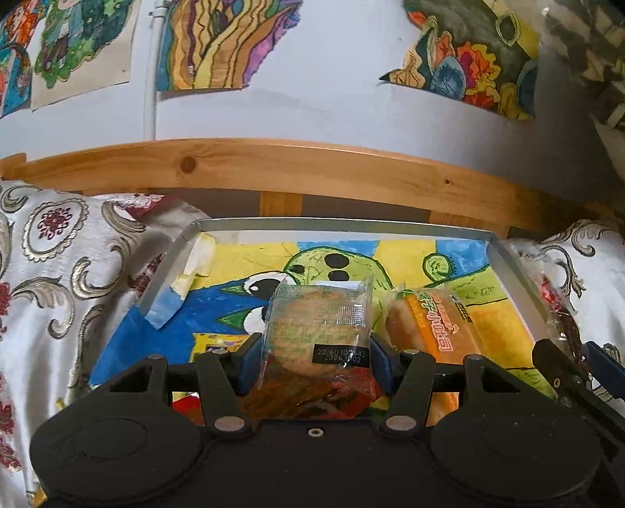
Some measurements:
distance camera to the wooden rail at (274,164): 29 centimetres
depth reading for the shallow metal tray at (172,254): 27 centimetres
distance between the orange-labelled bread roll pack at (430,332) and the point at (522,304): 16 centimetres
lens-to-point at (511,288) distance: 26 centimetres
